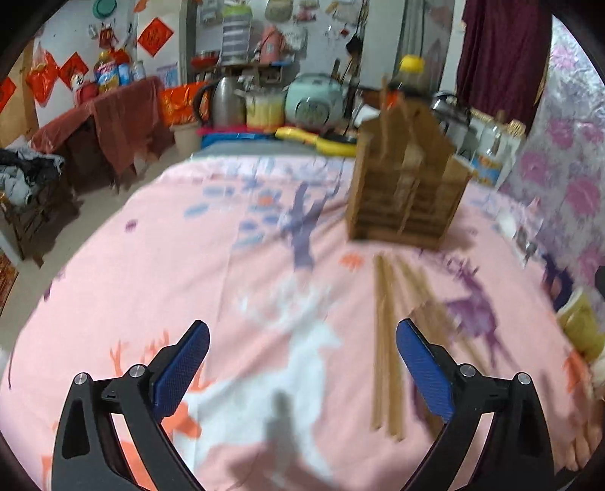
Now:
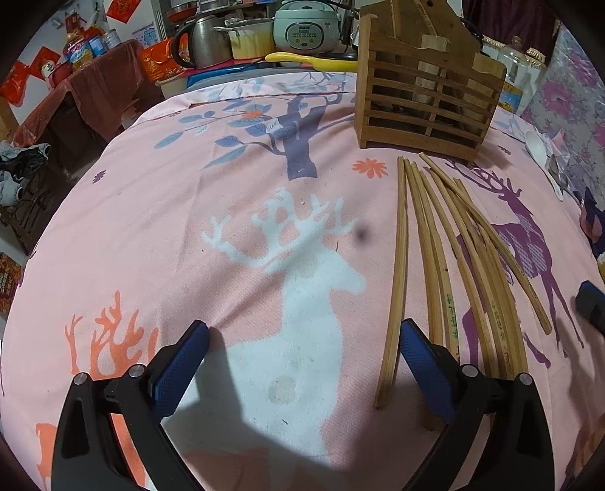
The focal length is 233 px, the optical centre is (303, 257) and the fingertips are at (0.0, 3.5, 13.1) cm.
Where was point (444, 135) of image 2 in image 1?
[414, 231]
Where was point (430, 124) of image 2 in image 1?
[403, 223]
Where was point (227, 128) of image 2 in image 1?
[247, 213]
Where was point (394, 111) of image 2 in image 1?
[376, 215]
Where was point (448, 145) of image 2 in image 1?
[418, 238]
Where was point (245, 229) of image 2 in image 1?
[265, 302]
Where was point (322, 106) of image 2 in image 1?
[322, 200]
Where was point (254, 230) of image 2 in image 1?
[271, 303]
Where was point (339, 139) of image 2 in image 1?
[333, 233]
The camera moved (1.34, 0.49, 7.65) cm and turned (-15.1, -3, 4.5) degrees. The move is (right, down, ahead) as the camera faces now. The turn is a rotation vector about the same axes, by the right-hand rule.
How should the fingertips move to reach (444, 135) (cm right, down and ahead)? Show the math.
Same point in image 1: (414, 231)
Lens distortion: too large to triangulate
Depth ≈ 18.6 cm
Right of the camera ≈ 14.6 cm
Down from the camera ≈ -12.7 cm
Offset = (right, down, depth) − fingertips = (14.6, -12.7, 18.6) − (0.0, 3.5, 13.1) = (14.6, -16.2, 5.5) cm
Between the fingers? no
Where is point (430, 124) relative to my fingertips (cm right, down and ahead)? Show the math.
Same point in image 1: (403, 223)
Lens distortion: too large to triangulate
Depth ≈ 17.5 cm
Right of the camera ≈ 12.3 cm
Down from the camera ≈ -12.9 cm
Offset = (right, down, depth) − fingertips = (12.3, -12.9, 17.5) − (0.0, 3.5, 13.1) = (12.3, -16.4, 4.4) cm
Between the fingers? no
